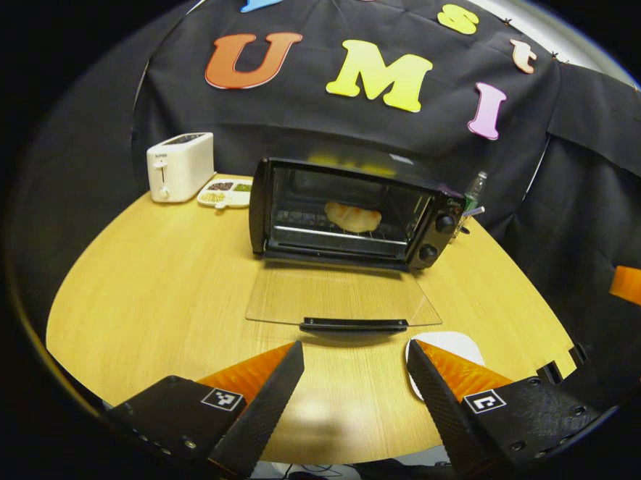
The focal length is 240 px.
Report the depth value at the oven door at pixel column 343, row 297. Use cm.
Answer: 35.4
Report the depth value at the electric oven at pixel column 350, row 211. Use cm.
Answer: 38.7
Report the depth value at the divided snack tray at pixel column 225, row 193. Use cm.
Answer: 56.0
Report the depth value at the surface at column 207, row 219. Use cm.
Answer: 47.6
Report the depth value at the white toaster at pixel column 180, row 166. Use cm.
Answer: 44.8
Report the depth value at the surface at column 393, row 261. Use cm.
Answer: 40.5
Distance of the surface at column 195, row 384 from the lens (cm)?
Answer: 7.4
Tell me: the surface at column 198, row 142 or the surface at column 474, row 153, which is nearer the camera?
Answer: surface at column 198, row 142
